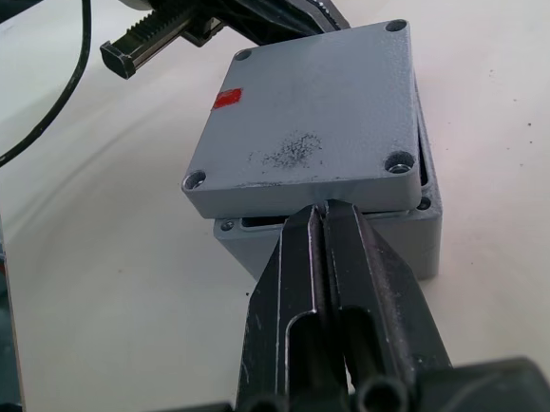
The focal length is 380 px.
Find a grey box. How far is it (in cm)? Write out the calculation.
Location: (312, 124)
Endpoints: (207, 123), (417, 114)
Size in pixels = sqrt((417 - 207)**2 + (123 - 114)**2) = 210 px
Real size ~ 6.6 cm
Distance = focal length * real size / size in pixels = 380 * 6.6 / 210 = 11.9 cm
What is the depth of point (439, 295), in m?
0.130
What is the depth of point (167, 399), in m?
0.128
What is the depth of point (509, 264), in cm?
13.2
